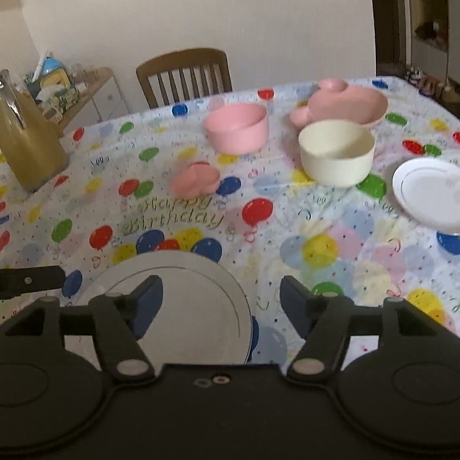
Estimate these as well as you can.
When adding a border on one side to centre the tan pitcher, which side is left without a border, left or right? Answer: right
Is it a mistake to try to cover the tan pitcher with a cloth cut exactly to the outline of the small pink dish at <198, 178>? Answer: yes
